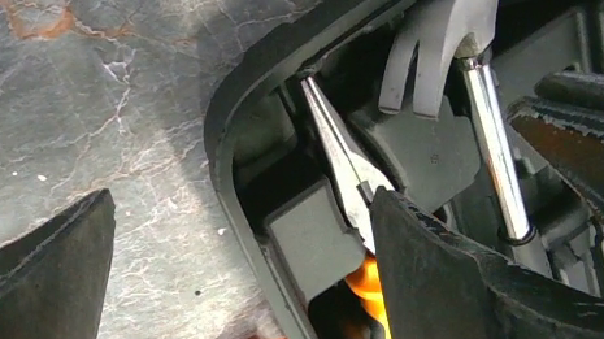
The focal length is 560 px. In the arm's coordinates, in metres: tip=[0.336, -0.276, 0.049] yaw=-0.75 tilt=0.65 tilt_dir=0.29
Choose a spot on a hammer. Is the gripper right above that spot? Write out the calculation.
Hammer: pixel (446, 34)
Going straight down, the gripper lands at: (239, 199)
Offset right in the picture ≈ 0.057 m
Offset up in the picture ≈ 0.043 m
Picture right, in the arm's axes = (cos(yaw), sin(yaw)) = (cos(-0.75), sin(-0.75)) = (0.732, -0.682)
Picture up, in the arm's axes = (-sin(yaw), cos(yaw)) = (0.682, 0.732)
Move = offset right · picture right + offset up · picture up = 0.057 · (0.732, -0.682) + 0.043 · (0.682, 0.732) = (0.071, -0.007) m
Target = tip + move = (0.336, -0.276) + (0.071, -0.007) = (0.407, -0.283) m
Length of the move = √(0.071² + (-0.007)²) = 0.071 m
Lined up (within 0.02 m)? 0.071 ≥ 0.02, so no
